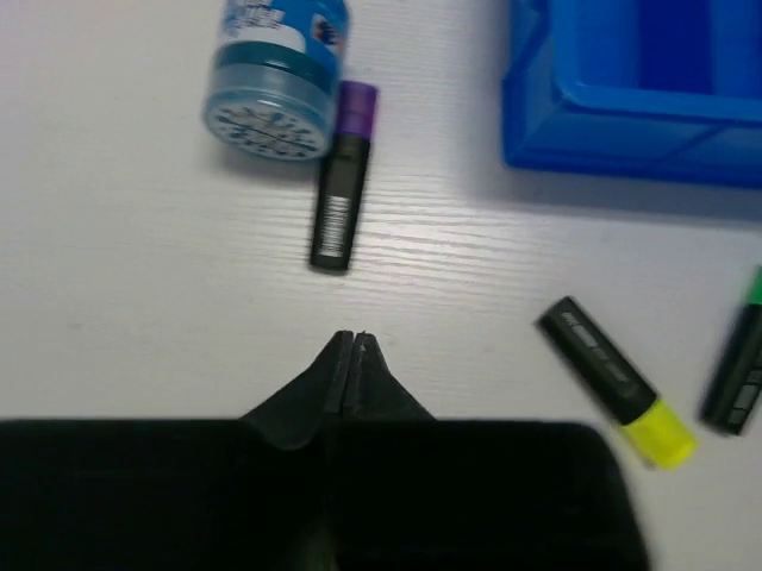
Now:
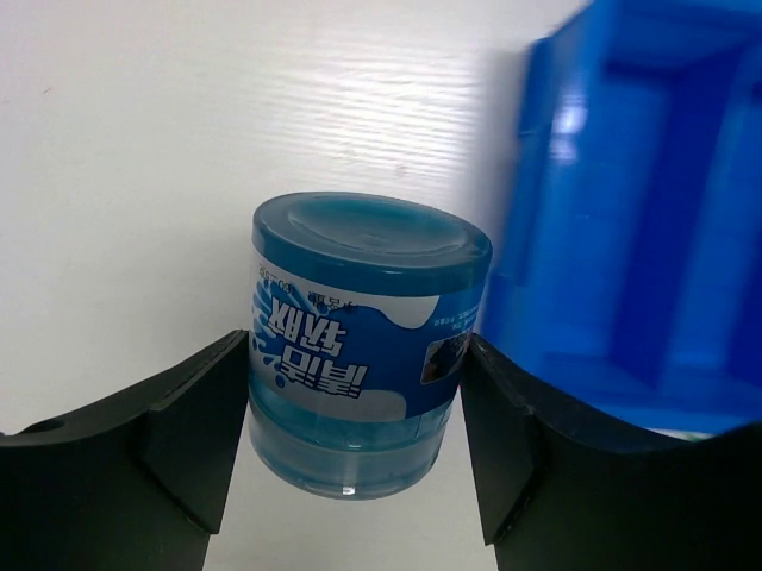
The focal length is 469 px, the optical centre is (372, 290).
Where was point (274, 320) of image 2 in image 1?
moved
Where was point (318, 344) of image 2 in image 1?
moved
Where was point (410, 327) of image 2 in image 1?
moved
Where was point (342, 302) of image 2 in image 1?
moved
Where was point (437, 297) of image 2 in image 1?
moved
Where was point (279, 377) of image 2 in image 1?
moved
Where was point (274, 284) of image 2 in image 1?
moved
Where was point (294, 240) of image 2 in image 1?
out of view
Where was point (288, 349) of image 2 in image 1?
moved
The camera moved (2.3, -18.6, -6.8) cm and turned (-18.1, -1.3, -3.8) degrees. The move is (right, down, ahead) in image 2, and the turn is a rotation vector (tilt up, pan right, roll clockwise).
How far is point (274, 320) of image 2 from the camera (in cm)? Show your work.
In image 1: it moved, so can't triangulate
Depth by eye ≈ 11.2 cm
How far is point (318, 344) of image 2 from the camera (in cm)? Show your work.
In image 1: it moved, so can't triangulate
Depth by eye ≈ 10.7 cm
